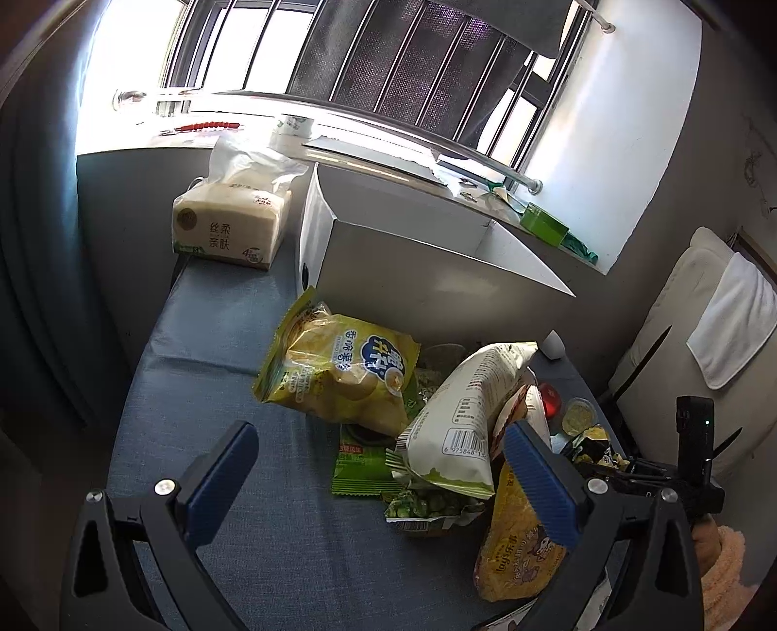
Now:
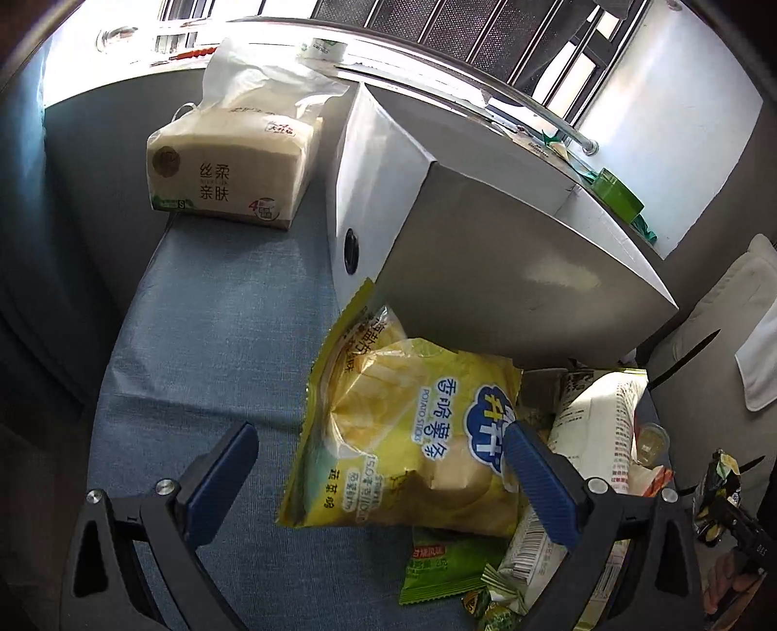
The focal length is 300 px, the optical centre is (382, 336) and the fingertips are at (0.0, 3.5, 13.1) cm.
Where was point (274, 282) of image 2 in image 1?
[258, 301]
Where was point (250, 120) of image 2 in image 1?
[243, 194]
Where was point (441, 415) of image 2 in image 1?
[347, 349]
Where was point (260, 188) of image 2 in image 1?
[249, 241]
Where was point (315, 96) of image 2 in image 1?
[285, 175]
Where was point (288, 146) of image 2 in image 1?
[267, 213]
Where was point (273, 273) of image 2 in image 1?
[258, 296]
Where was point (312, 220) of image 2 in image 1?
[285, 263]
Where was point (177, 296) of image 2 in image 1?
[195, 307]
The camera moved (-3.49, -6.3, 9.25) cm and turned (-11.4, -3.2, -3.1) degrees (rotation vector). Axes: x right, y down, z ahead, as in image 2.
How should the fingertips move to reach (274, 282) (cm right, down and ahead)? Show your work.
Match in image 1: (258, 301)
Lens distortion: small
Corrected for the turn = (258, 301) rotated by (11.4, 3.2, 3.1) degrees = (276, 233)
Parallax in y = 233 - 282 = -49 px
Pixels from centre = 233 - 336 = -103 px
Depth = (focal length × move down - pixels from centre × move ahead) / parallax = (300 × (-6.3) - (-103) × 9.25) / (-49) = (-1890 - (-952.75)) / (-49) = -937.25 / (-49) = 19.1 cm
Right of the camera ≈ -7.3 cm
Down from the camera ≈ -3.6 cm
From the fingertips = (right, down, depth) - fingertips = (-7.3, -3.6, 19.1) - (0.0, 3.5, 13.1) = (-7.3, -7.1, 6.0) cm
Would closing now pinch that exact spot? no
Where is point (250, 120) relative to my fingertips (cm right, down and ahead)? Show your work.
Match in image 1: (243, 194)
Lens distortion: too large to triangulate
Estimated depth ≈ 16.0 cm
Right of the camera ≈ -9.6 cm
Down from the camera ≈ -15.8 cm
From the fingertips = (right, down, depth) - fingertips = (-9.6, -15.8, 16.0) - (0.0, 3.5, 13.1) = (-9.6, -19.3, 2.9) cm
Would closing now pinch that exact spot? no
